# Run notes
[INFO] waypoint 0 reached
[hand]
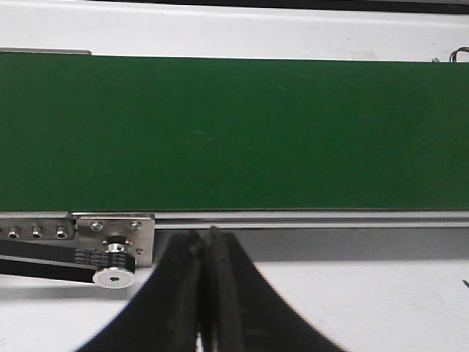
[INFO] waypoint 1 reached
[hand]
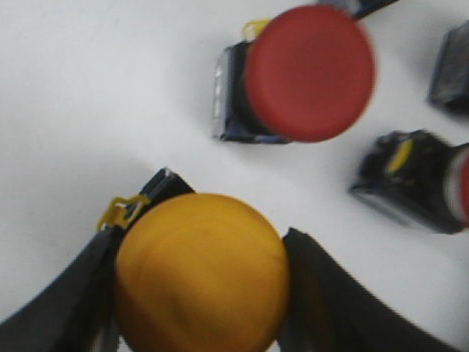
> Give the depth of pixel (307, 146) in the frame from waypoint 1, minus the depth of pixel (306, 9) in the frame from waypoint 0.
-367 millimeters
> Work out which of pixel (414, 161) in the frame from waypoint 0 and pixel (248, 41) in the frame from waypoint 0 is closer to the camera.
Pixel (414, 161) in the frame from waypoint 0
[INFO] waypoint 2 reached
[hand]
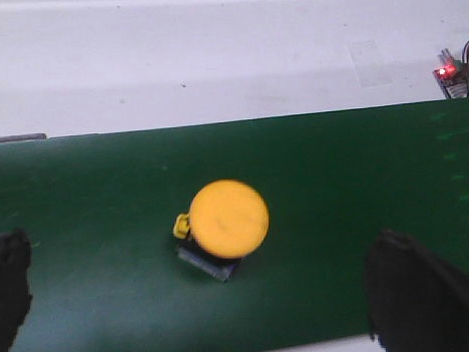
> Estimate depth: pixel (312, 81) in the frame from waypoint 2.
About 441 millimeters
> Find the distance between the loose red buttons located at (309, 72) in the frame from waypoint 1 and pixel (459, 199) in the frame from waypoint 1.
About 62 millimeters
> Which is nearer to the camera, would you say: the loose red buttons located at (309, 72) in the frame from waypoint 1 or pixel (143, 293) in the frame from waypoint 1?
Pixel (143, 293) in the frame from waypoint 1
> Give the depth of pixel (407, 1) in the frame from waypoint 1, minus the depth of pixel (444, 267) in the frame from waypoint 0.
-172 millimeters
